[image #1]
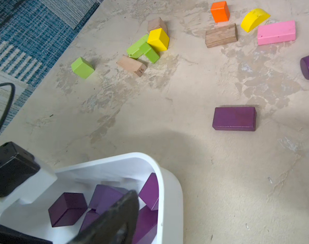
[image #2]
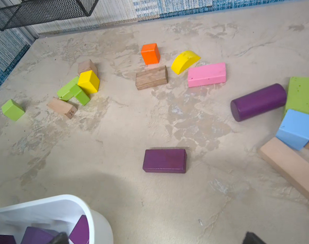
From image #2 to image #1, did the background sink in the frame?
No.
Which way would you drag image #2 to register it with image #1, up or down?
Up.
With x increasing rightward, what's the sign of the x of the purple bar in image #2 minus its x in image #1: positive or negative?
Negative.
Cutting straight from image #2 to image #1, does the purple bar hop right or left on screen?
Right.
